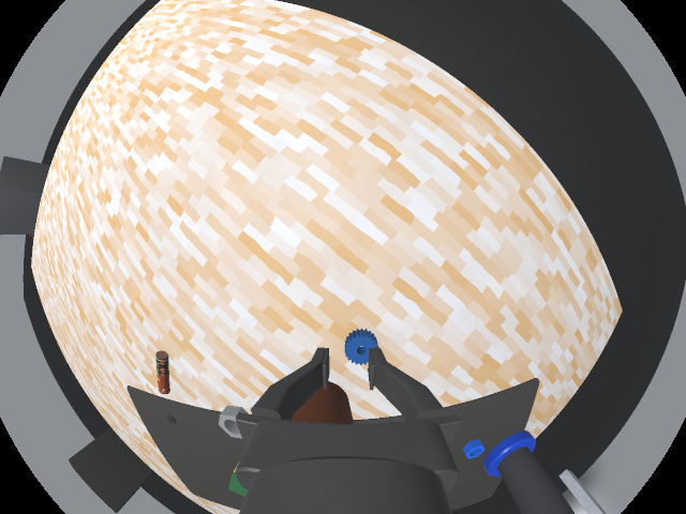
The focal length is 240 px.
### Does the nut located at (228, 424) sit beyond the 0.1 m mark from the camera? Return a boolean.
true

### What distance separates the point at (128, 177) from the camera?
I'd say 0.22 m.

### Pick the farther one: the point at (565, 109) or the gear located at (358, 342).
the point at (565, 109)

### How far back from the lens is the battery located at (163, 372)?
Estimated at 0.22 m.

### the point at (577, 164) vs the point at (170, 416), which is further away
The point at (577, 164).

